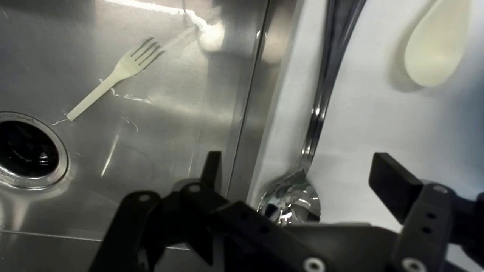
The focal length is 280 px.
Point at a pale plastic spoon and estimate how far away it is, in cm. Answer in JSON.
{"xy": [437, 42], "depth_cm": 15.6}
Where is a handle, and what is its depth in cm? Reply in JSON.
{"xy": [111, 79], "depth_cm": 32.5}
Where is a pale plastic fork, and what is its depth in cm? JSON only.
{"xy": [141, 55], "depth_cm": 31.8}
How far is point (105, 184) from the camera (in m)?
0.395
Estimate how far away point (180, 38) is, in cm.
31.5
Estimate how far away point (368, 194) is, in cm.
21.4
